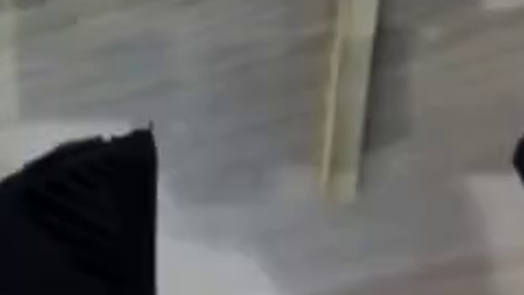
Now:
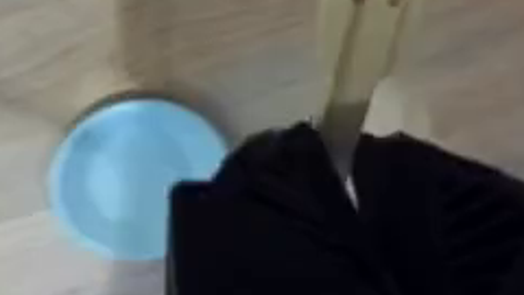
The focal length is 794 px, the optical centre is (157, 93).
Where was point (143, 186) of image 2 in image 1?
out of view
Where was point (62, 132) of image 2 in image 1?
out of view
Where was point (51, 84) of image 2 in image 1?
out of view
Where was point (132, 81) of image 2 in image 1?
out of view
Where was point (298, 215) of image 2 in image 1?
on the gripper
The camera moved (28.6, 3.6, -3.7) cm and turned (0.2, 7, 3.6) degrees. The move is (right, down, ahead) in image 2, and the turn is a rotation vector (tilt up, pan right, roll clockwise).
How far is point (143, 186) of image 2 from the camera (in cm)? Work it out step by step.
In image 1: out of view, so can't triangulate
Estimated depth ≈ 35.7 cm
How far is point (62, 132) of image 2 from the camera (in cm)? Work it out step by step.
In image 1: out of view, so can't triangulate
Estimated depth ≈ 34.8 cm
